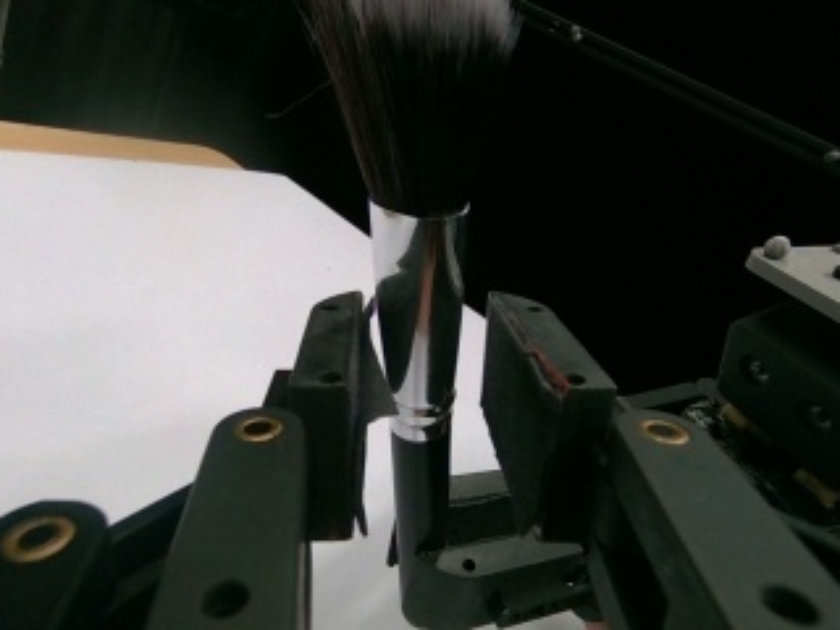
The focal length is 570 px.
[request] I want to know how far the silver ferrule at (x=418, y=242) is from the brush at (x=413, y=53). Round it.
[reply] approximately 1 inch
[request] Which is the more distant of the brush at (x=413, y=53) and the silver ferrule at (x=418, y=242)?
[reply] the silver ferrule
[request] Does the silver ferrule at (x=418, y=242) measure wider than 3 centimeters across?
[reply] no
